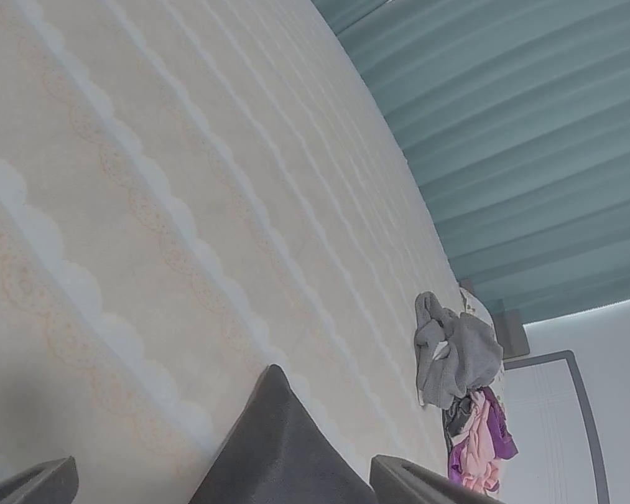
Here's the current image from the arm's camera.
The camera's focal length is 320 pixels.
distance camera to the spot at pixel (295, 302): 24.8 centimetres
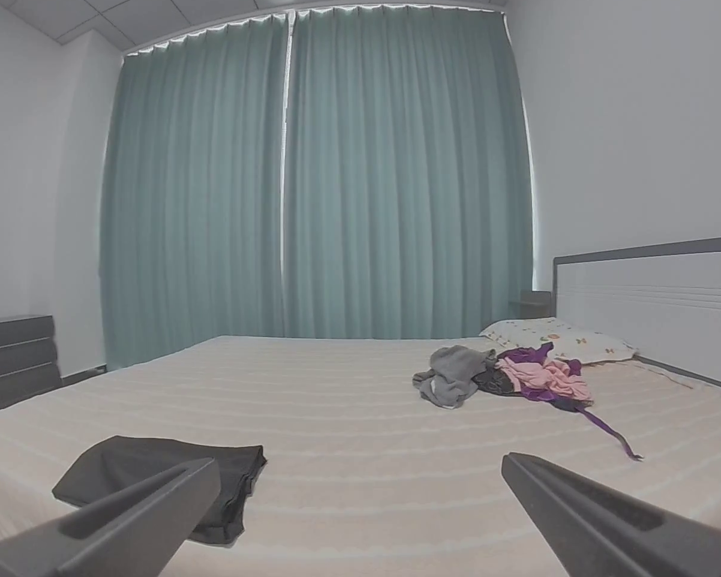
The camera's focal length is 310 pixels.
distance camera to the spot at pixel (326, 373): 101.2 centimetres
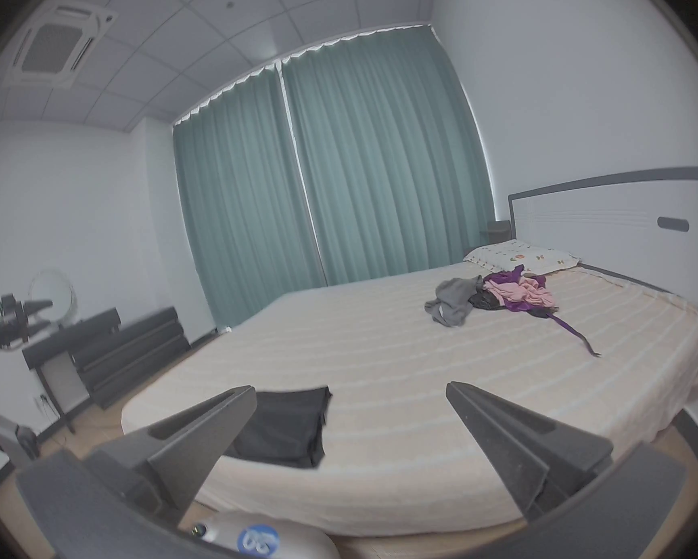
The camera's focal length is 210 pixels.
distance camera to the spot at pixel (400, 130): 161.0 centimetres
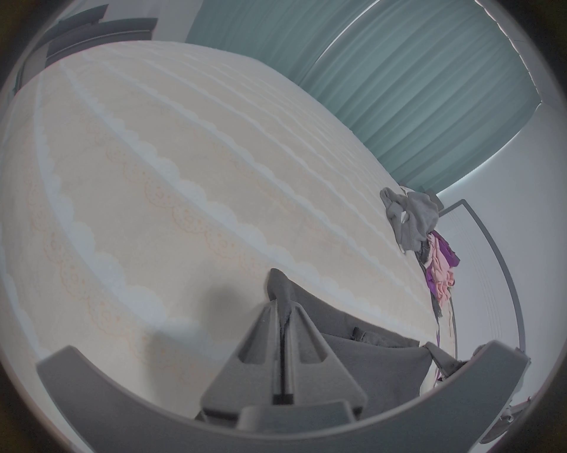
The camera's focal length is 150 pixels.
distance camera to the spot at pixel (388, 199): 40.1 centimetres
